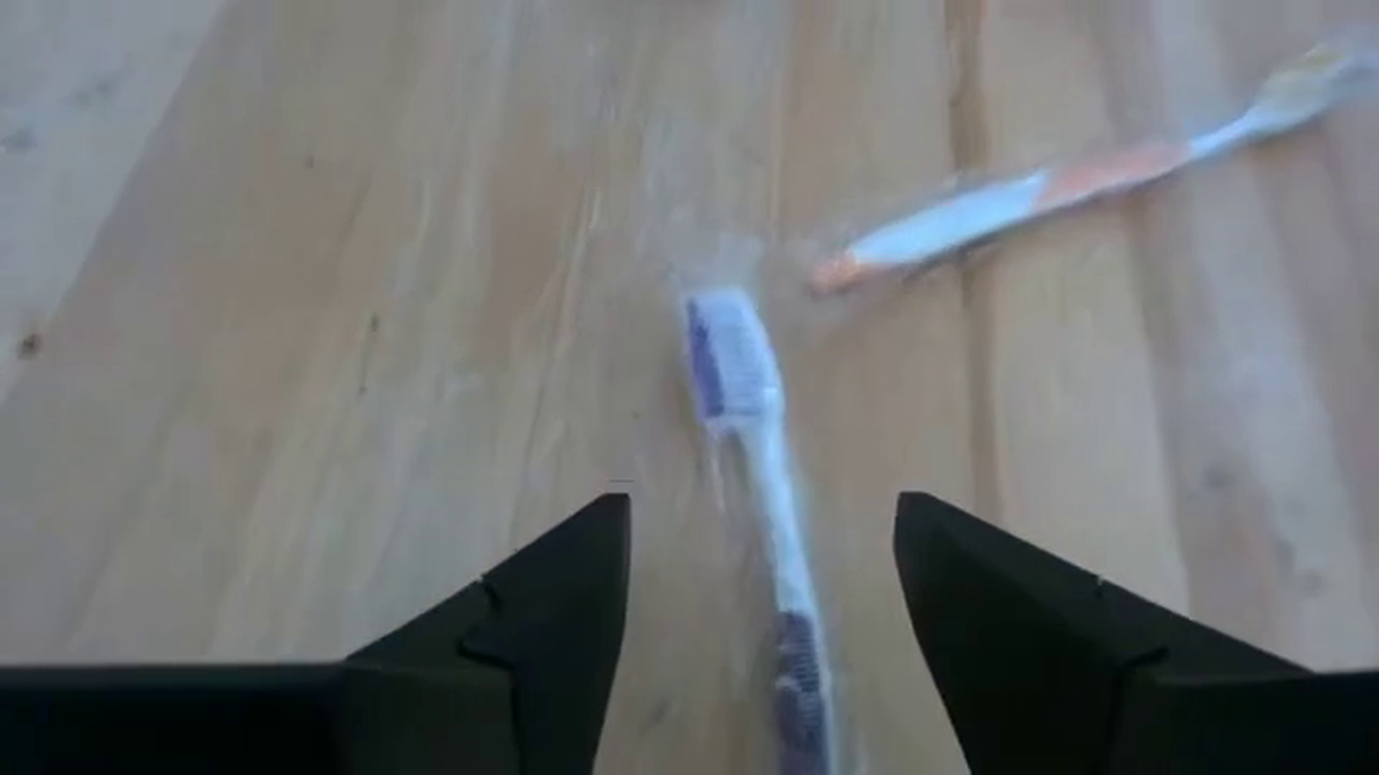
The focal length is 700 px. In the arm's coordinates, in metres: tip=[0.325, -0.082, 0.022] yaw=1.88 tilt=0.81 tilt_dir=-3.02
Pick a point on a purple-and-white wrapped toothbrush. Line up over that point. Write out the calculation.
Purple-and-white wrapped toothbrush: at (753, 466)
Where the gripper would land: (719, 556)
Offset right in the image: about 0.007 m
Offset up in the image: about 0.019 m
Image right, in the arm's axes = (cos(yaw), sin(yaw)) = (cos(1.88), sin(1.88)) = (-0.304, 0.953)
Image up, in the arm's axes = (-sin(yaw), cos(yaw)) = (-0.953, -0.304)
Move = offset right * image right + offset up * image up = 0.007 * (-0.304, 0.953) + 0.019 * (-0.953, -0.304) = (-0.020, 0.001) m
Goal = tip + move = (0.325, -0.082) + (-0.020, 0.001) = (0.305, -0.081) m
Distance to move = sqrt((-0.020)^2 + 0.001^2) = 0.02002 m
Lined up already (within 0.02 m)? 0.02002 >= 0.02, so no
